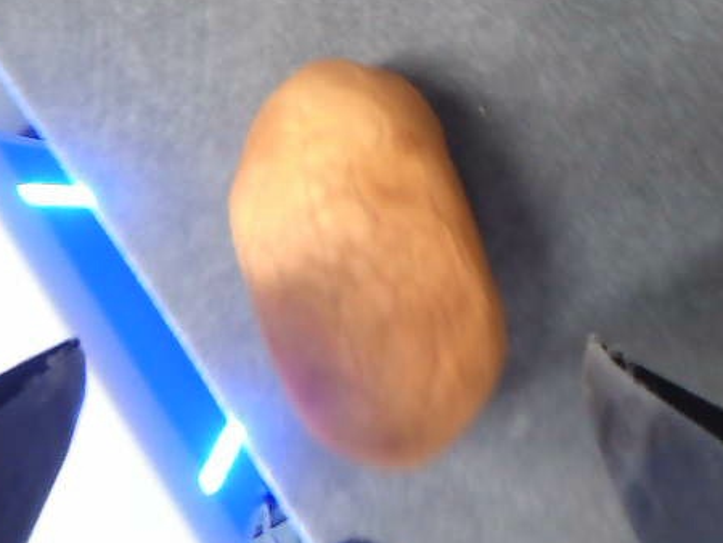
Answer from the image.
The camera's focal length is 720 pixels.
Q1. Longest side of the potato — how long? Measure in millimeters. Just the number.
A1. 90

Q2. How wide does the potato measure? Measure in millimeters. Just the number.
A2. 53

